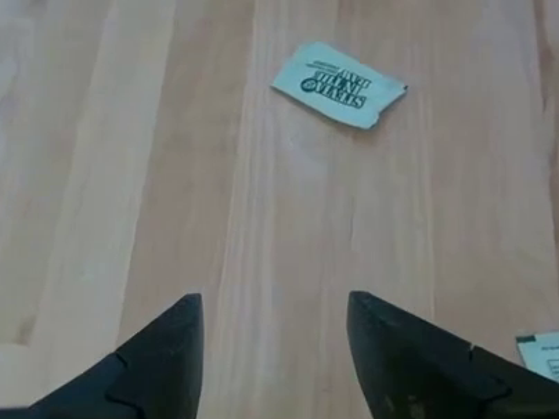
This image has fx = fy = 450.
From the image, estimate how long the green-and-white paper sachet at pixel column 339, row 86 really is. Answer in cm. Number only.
5.6
